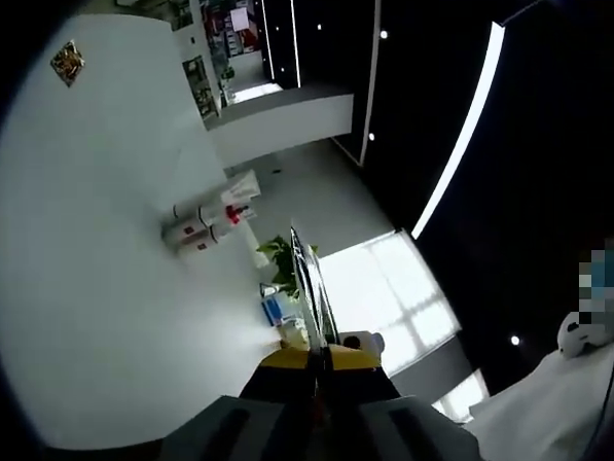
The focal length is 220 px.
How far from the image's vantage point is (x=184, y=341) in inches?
9.69

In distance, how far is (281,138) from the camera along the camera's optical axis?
273.5 centimetres

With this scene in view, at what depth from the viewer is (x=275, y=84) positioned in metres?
5.046

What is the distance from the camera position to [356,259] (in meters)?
2.774

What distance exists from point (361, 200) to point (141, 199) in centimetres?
319.5

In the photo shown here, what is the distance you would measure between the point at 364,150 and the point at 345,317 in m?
2.477

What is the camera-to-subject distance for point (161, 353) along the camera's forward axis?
0.602 feet

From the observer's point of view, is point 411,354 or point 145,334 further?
point 411,354

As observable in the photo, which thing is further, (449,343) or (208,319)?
(449,343)

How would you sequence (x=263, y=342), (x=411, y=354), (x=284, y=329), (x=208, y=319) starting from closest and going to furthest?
1. (x=208, y=319)
2. (x=263, y=342)
3. (x=284, y=329)
4. (x=411, y=354)

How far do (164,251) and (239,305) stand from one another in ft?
1.173

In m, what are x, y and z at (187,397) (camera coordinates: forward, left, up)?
(0.177, 0.152, -0.201)

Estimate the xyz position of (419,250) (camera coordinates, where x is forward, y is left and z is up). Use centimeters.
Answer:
(278.7, -159.0, -26.9)

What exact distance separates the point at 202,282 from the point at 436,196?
2.230 meters

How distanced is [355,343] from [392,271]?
266.5cm

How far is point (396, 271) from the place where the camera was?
267.9cm

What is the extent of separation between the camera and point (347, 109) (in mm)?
2692

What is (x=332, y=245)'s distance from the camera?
9.378 ft

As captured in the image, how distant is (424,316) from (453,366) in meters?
0.878

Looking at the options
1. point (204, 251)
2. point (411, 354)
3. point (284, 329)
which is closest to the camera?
point (204, 251)

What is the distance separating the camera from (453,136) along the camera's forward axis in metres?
1.865

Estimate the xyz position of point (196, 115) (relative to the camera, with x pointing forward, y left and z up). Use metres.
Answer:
(0.802, 0.506, 0.530)
